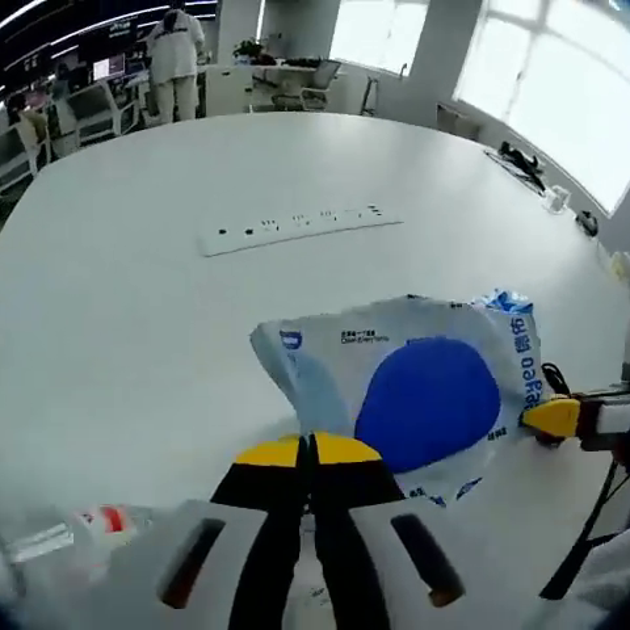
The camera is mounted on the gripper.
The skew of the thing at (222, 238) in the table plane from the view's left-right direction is 22°.
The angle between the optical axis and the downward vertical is 36°.
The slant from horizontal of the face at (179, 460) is 0°.
